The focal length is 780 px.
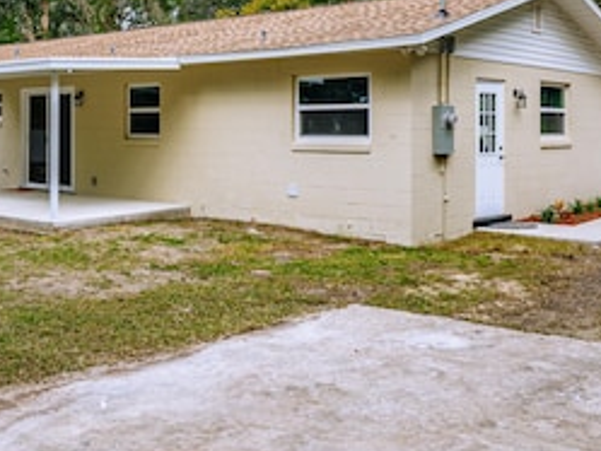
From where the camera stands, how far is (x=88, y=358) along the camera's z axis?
488 cm

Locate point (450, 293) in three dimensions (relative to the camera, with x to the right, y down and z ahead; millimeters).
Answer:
(1272, 560, 7259)

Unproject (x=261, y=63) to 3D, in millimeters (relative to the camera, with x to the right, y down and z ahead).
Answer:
(-533, -2186, 10402)

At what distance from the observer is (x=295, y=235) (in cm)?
1006

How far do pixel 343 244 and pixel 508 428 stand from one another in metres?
5.54

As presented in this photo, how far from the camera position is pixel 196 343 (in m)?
5.31

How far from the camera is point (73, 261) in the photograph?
26.1 ft

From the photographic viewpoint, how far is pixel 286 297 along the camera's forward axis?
266 inches

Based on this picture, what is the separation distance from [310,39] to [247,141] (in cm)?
180

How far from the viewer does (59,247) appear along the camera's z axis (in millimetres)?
8754

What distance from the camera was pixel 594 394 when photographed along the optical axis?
461cm

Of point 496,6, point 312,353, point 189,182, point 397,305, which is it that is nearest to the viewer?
point 312,353

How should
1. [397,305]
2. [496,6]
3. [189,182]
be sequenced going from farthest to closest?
[189,182] > [496,6] > [397,305]

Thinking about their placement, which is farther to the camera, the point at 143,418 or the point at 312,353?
the point at 312,353

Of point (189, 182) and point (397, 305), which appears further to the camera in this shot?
point (189, 182)

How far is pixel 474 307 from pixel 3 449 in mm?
4297

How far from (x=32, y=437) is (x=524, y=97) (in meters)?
9.44

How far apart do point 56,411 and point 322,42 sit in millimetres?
6441

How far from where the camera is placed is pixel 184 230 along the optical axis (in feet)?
33.5

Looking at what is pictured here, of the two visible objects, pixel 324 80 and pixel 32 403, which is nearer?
pixel 32 403

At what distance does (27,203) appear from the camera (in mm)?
11636

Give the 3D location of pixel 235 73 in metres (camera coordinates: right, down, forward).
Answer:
(-0.92, -2.12, 10.71)

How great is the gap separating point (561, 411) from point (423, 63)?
225 inches
